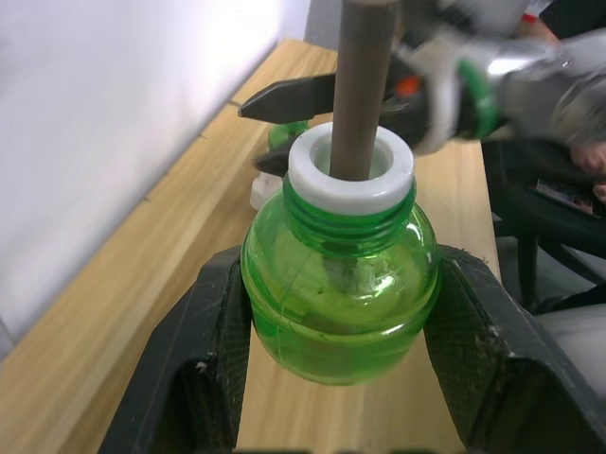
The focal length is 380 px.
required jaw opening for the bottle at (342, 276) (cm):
4.0
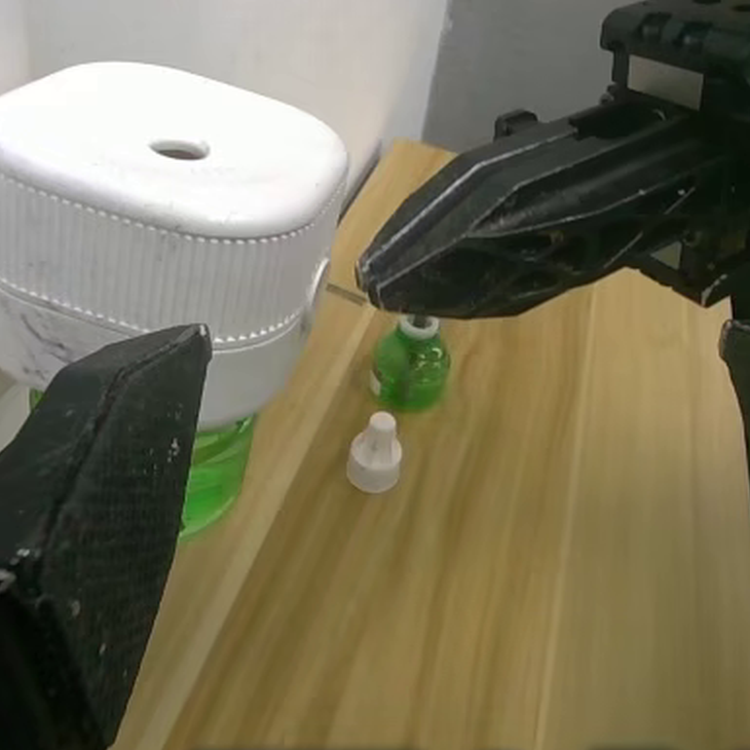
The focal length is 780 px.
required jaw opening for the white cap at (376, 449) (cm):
2.3
